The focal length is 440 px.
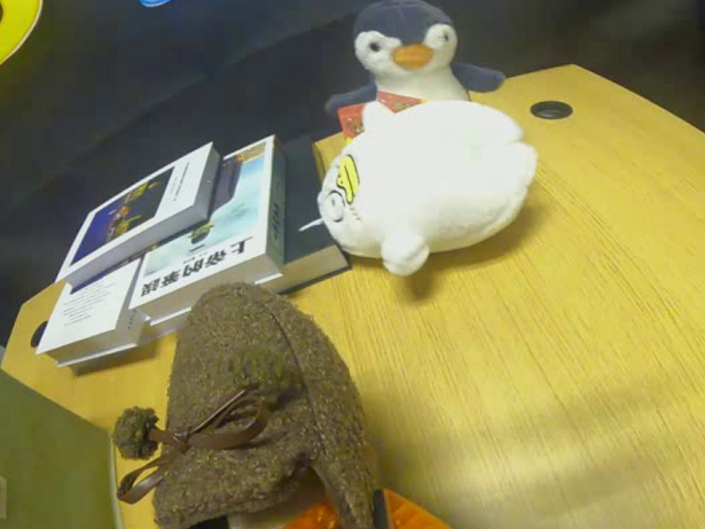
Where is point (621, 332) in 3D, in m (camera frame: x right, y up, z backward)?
(0.193, -0.050, -0.270)

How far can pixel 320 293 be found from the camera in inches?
15.79

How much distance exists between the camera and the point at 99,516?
0.919 ft

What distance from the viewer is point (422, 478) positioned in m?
0.251

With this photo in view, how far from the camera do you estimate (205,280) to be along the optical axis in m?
0.381

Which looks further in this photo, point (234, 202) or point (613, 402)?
point (234, 202)

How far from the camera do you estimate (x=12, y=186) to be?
0.625m

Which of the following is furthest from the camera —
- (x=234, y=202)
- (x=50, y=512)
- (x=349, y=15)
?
(x=349, y=15)

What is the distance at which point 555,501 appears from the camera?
0.208m

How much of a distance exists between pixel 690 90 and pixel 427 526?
89.4 centimetres

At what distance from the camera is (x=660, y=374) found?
0.237 m

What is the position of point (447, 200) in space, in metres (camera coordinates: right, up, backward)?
(0.070, 0.056, -0.318)

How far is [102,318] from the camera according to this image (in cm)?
40.8

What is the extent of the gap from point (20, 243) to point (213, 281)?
63.6 cm

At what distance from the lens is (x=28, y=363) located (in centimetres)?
56.6

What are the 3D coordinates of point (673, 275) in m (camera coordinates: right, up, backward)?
(0.254, 0.001, -0.282)

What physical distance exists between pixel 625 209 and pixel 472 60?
1.301 ft

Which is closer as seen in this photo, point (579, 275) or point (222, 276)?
point (579, 275)

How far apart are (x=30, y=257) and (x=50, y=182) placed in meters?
0.207

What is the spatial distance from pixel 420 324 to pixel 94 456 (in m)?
0.338

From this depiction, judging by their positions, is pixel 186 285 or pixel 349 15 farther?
pixel 349 15

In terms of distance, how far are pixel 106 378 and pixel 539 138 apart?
0.591 m

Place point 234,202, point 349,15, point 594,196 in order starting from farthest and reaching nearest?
point 349,15
point 234,202
point 594,196
